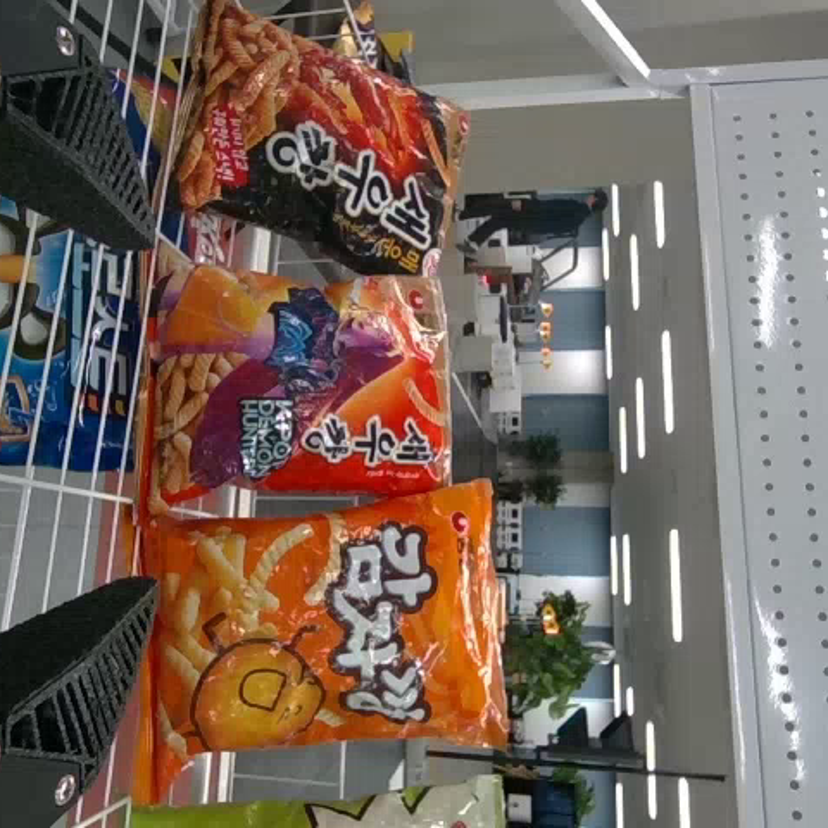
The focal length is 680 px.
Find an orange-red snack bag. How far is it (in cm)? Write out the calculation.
Location: (337, 625)
Opposite edges: (298, 517), (324, 740)
Apparent size = √((324 - 298)² + (740 - 517)²) = 225 px
Real size ≈ 13.0 cm
Distance from the camera = focal length × real size / apparent size = 680 × 13.0 / 225 = 39.3 cm
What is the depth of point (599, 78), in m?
0.530
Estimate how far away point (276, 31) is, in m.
0.457
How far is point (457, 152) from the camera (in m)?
0.528
